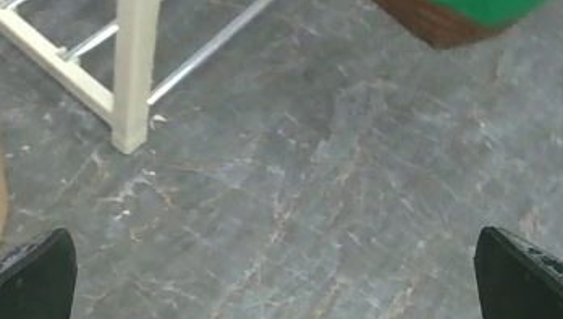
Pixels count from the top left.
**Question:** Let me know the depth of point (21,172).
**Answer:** 16.5 in

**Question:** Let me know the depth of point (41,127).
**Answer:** 17.2 in

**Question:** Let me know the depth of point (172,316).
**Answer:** 15.4 in

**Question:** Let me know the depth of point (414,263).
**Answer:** 17.4 in

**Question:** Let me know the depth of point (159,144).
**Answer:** 17.7 in

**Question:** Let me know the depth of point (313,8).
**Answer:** 21.4 in

